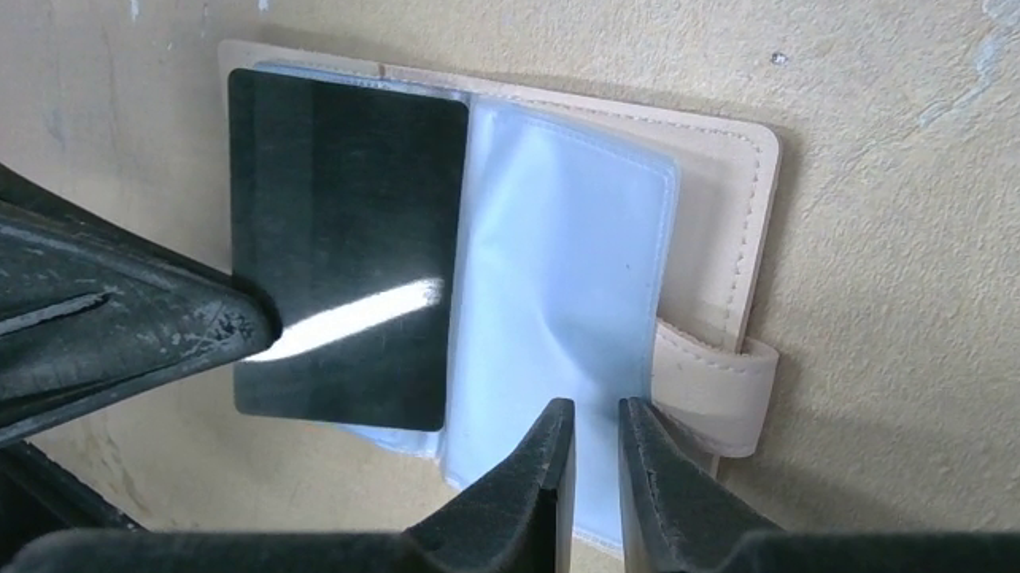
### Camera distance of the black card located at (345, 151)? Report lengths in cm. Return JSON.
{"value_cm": 16.7}

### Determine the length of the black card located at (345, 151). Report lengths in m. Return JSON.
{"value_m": 0.086}

